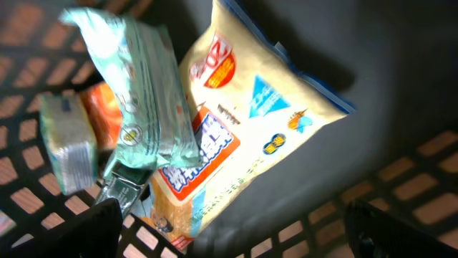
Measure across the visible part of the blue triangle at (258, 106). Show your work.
Actual span ≈ 2.7 cm
Endpoints: (249, 117), (274, 89)
Span in pixels = √((274 − 249)² + (117 − 89)²) = 38 px
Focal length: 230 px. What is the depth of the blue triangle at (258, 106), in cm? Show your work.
Depth = focal length × actual span / span in pixels = 230 × 2.7 / 38 = 16.3 cm
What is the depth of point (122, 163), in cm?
15.9
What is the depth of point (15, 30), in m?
0.120
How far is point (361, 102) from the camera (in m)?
0.199
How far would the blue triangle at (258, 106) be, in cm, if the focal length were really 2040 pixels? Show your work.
Depth = focal length × actual span / span in pixels = 2040 × 2.7 / 38 = 144.9 cm
